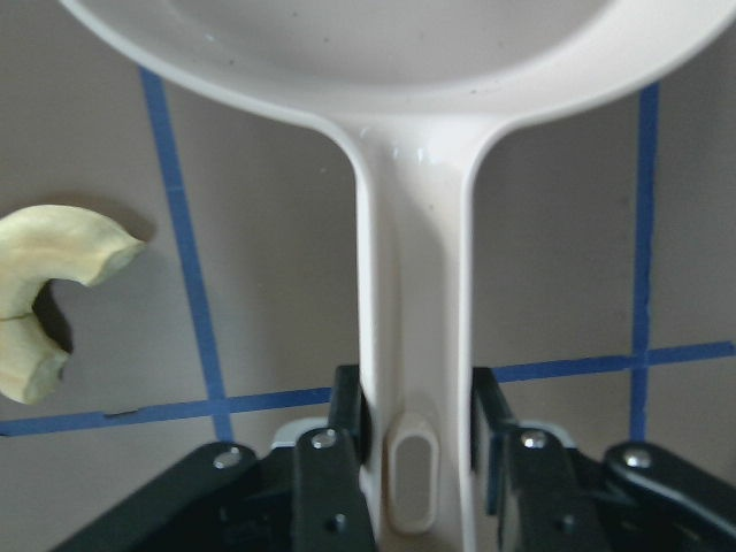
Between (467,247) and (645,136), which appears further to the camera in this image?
(645,136)

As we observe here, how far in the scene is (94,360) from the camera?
0.884 ft

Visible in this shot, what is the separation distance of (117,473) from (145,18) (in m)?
0.233

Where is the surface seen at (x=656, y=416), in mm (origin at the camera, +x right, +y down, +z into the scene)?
(157, 79, 295)

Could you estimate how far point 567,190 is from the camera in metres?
0.268

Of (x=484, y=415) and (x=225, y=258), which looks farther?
(x=225, y=258)

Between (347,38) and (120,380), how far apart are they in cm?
20.2

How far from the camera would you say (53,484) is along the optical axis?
28.4 cm

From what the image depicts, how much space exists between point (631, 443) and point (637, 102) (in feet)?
0.693

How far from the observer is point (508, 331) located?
28.1cm

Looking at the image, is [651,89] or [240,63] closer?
[240,63]

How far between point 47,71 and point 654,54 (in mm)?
244

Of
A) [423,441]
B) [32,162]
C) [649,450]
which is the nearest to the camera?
[649,450]

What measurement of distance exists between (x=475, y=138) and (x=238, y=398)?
19.7 cm

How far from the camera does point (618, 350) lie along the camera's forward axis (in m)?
0.286

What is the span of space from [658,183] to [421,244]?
18.6cm

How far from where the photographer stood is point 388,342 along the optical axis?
146mm

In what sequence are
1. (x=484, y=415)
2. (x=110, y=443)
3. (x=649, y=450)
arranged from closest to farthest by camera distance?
(x=649, y=450), (x=484, y=415), (x=110, y=443)

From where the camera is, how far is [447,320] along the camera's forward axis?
0.145 metres

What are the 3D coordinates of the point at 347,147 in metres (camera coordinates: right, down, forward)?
(-0.007, -0.034, 0.141)

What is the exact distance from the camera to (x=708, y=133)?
267mm

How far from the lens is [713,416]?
29.6 cm

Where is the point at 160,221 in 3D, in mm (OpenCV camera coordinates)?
(-102, -26, 256)
